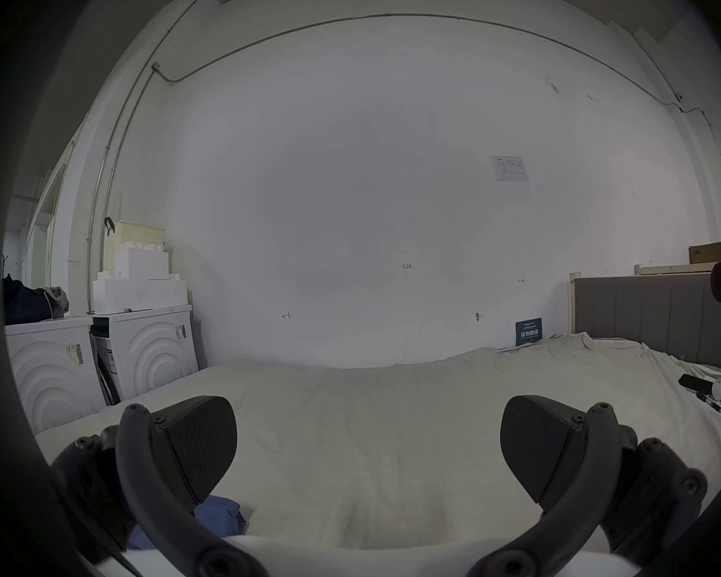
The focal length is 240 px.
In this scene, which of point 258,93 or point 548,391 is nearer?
point 548,391

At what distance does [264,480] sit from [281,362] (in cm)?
90.2

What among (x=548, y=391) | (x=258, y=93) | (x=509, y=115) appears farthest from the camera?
(x=258, y=93)

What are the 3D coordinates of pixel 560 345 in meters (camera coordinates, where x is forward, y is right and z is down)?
(0.849, 0.936, 0.278)

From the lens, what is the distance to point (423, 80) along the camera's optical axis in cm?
111.0

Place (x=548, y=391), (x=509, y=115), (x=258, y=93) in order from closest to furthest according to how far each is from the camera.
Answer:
(x=548, y=391), (x=509, y=115), (x=258, y=93)

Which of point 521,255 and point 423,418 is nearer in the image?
point 423,418

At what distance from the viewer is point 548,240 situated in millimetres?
1058

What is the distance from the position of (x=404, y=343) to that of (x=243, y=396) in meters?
0.77

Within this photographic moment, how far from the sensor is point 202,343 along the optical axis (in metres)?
1.31

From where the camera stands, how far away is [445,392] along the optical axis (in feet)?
2.35

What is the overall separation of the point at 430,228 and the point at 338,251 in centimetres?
47.7

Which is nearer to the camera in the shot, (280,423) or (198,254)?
(280,423)

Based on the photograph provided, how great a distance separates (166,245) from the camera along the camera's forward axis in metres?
1.35

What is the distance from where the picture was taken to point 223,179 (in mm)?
1273

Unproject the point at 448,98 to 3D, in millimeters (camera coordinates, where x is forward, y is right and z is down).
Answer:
(1098, 538, -1172)

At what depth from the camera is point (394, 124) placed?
1143 millimetres

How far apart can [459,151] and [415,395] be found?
1.23 meters

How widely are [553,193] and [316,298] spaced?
150.9 cm

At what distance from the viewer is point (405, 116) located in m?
1.13

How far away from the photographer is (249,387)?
862 millimetres

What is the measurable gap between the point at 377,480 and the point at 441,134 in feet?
4.96

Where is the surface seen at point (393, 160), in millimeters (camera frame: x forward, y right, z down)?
(1151, 171, -682)
